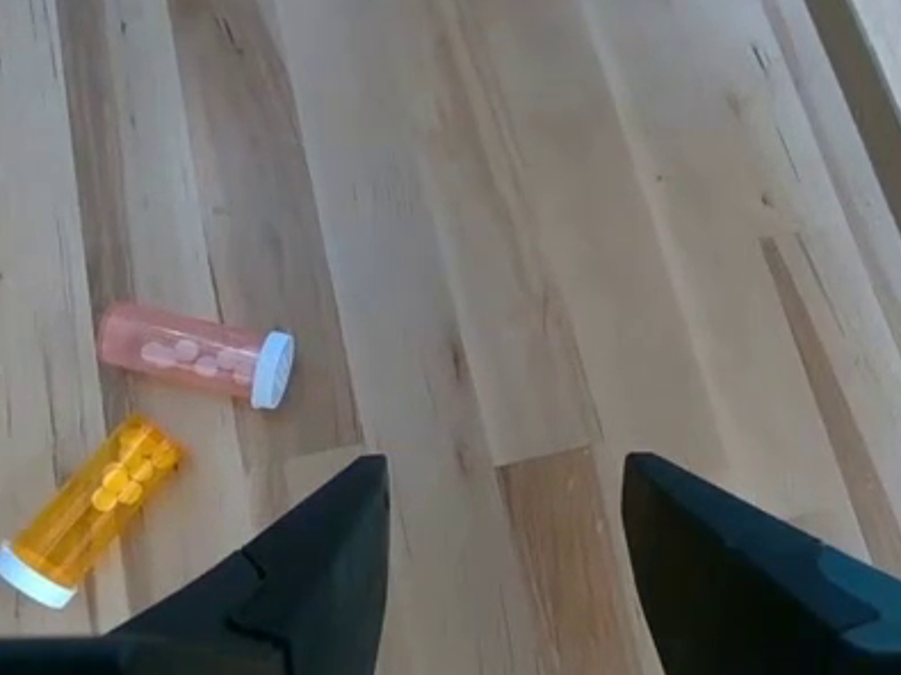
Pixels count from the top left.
Were the wrist camera rolled upside down about its lens axis, would the pink bottle seen at [213, 356] show up to the right or left of the orange bottle seen at [46, 562]?
[A] right
[B] left
[B] left
Which side of the pink bottle seen at [213, 356] do I nudge, left or right, so it ends up closer to the middle of the image?
[A] right
[B] left
[B] left
Rotating the picture 90 degrees counterclockwise, which would sit farther right, the pink bottle seen at [213, 356] or the orange bottle seen at [46, 562]?
[A] the orange bottle
[B] the pink bottle
[A] the orange bottle
